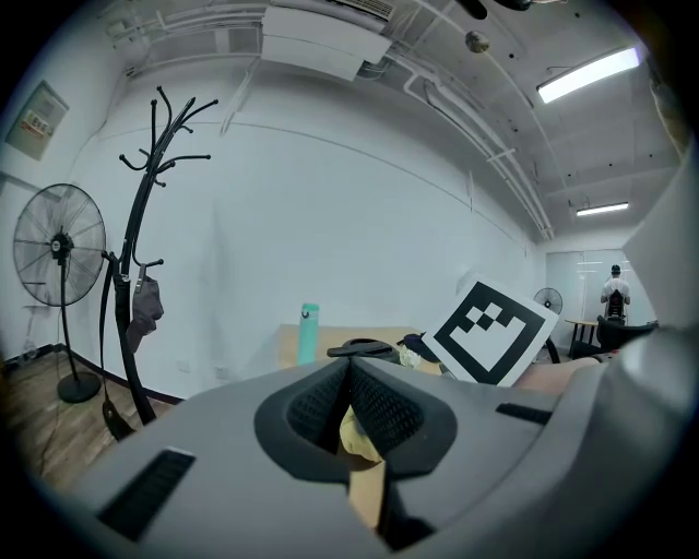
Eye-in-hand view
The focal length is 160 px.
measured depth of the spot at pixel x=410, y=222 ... 143 cm
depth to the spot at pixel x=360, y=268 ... 124 cm
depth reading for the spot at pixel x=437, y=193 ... 159 cm
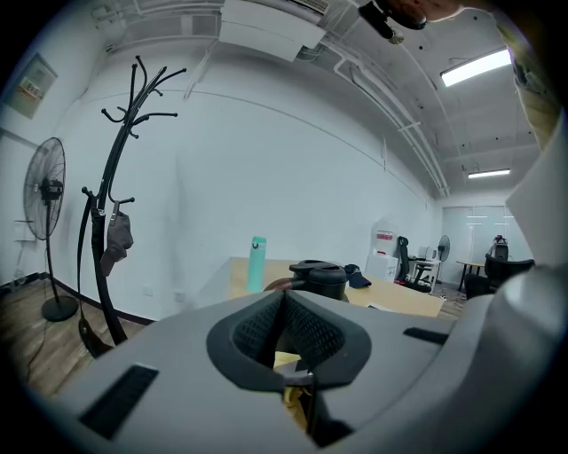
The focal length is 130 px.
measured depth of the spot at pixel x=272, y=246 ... 115 cm
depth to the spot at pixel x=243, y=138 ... 102 cm
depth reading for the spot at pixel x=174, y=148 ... 80 cm
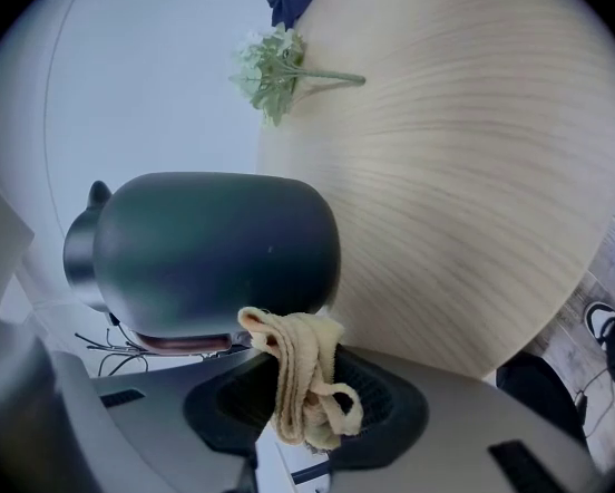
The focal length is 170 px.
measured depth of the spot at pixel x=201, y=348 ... 15 cm
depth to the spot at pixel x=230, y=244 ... 9 cm
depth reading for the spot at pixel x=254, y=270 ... 10 cm
